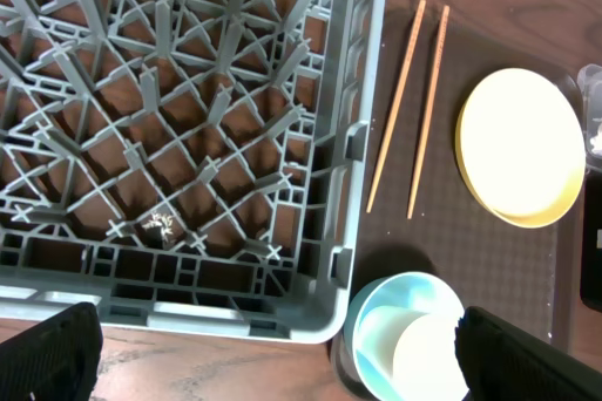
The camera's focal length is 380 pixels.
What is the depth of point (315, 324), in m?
0.276
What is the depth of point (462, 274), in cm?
41.8
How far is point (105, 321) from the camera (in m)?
0.226
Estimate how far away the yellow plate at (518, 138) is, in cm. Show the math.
True size ≈ 18.2 cm
Opposite edges: (520, 69), (520, 225)
Apparent size = 225 − 69 = 156 px
Depth = focal length × true size / apparent size = 380 × 18.2 / 156 = 44.3 cm
